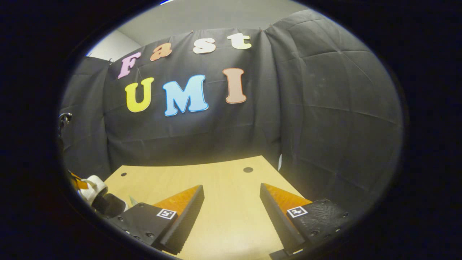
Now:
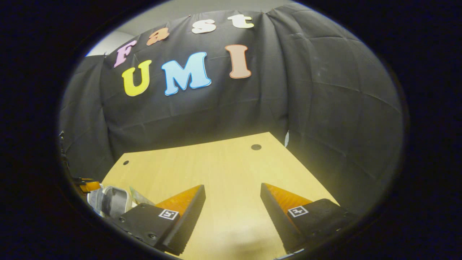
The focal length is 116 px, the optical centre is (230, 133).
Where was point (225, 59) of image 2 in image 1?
[222, 83]
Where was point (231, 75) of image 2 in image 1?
[227, 100]
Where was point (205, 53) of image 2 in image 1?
[204, 76]
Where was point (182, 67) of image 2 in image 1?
[182, 89]
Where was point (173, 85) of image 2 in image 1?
[172, 106]
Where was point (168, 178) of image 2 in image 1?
[165, 194]
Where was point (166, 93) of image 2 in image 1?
[166, 114]
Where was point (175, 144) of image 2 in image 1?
[172, 163]
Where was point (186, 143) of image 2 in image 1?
[183, 163]
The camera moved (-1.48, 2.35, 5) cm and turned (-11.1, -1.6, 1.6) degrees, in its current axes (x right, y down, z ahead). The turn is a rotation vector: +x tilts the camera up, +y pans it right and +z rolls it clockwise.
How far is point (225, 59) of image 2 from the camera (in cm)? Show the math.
In image 1: (222, 83)
Lens distortion: too large to triangulate
Estimated depth ≈ 69.3 cm
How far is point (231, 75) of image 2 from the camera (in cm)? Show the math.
In image 1: (227, 100)
Lens distortion: too large to triangulate
Estimated depth ≈ 72.9 cm
